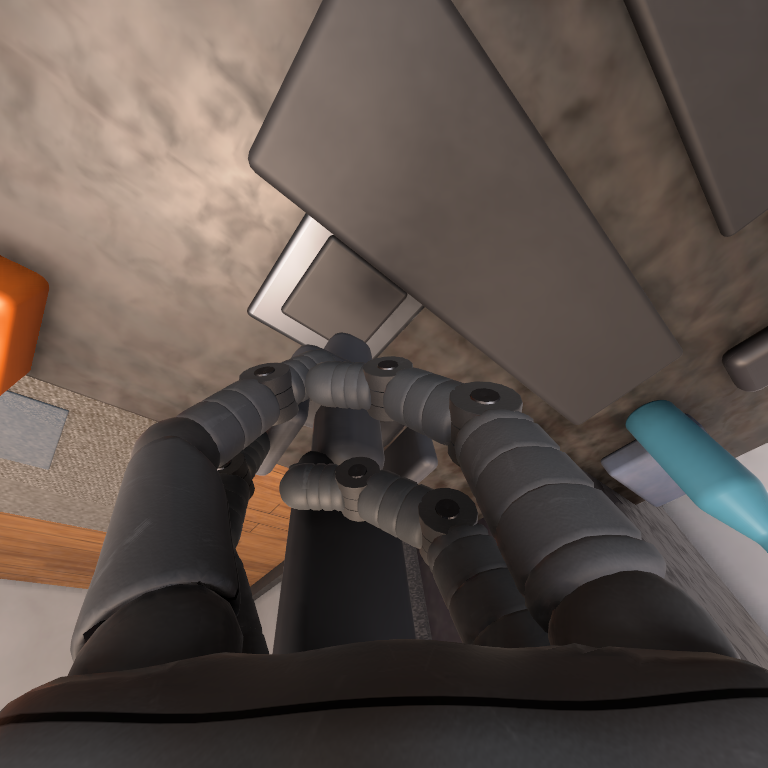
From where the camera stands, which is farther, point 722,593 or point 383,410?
point 722,593

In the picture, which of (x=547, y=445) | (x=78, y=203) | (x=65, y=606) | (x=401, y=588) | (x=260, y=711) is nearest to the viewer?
(x=260, y=711)

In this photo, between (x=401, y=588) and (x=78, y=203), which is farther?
(x=78, y=203)

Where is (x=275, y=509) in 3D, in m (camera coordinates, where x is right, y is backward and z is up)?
(-0.641, -1.908, -0.741)

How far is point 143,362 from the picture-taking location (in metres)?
0.337

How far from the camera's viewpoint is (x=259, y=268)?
0.946 ft

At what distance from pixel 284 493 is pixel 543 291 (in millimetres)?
299

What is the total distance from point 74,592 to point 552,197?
3469mm

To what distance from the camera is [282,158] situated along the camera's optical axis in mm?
221

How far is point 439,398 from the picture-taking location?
0.277 ft

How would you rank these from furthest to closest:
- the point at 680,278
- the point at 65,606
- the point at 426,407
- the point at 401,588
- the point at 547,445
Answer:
the point at 65,606, the point at 680,278, the point at 401,588, the point at 426,407, the point at 547,445

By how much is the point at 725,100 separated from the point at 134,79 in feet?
1.338

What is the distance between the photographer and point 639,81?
0.232m

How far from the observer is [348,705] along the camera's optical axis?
2.6cm

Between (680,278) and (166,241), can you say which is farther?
(680,278)

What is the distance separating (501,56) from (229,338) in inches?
12.36

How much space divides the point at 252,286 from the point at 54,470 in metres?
1.891

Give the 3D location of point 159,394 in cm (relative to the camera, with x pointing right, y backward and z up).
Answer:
(-25.4, -36.6, -1.2)

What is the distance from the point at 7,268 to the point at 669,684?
1.364 feet

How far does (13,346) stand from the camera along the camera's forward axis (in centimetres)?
27.8

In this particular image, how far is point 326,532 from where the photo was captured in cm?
12.6

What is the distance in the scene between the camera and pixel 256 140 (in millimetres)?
217

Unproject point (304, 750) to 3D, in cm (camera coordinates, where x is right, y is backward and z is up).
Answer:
(-0.6, -2.4, -2.7)
